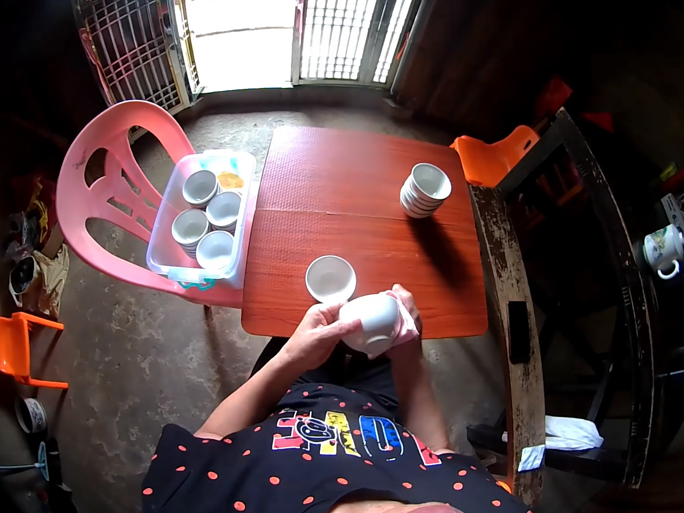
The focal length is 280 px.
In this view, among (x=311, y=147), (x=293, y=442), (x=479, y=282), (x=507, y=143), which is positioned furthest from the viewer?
(x=507, y=143)

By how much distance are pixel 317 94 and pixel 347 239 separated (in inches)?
50.02

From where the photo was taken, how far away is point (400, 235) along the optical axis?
67.1 centimetres

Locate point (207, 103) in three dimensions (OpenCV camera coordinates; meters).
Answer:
(-0.835, -0.921, 1.367)

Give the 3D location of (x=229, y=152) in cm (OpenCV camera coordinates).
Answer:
(-29.9, -27.0, 65.6)

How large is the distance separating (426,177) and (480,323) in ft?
1.224

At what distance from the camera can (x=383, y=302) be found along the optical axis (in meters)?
0.378

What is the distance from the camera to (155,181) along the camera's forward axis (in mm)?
1389

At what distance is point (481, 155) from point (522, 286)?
0.825 meters

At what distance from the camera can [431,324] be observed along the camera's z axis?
1.952ft

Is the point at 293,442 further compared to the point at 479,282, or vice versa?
the point at 479,282

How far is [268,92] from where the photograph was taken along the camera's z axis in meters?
1.441

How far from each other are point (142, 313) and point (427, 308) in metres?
1.177

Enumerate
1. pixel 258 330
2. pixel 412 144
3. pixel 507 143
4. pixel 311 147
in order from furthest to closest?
pixel 507 143 → pixel 412 144 → pixel 311 147 → pixel 258 330

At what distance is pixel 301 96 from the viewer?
4.841 ft

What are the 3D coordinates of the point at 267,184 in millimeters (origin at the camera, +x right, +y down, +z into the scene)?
(-193, -183, 680)

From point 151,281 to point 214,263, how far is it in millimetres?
257

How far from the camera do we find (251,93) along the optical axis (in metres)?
1.421

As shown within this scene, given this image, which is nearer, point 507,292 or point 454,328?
point 454,328

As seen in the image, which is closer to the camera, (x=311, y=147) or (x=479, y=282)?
(x=479, y=282)

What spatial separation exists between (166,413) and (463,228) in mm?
1299

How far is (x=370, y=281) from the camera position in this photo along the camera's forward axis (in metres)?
0.631

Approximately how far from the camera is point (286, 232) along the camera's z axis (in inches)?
25.19
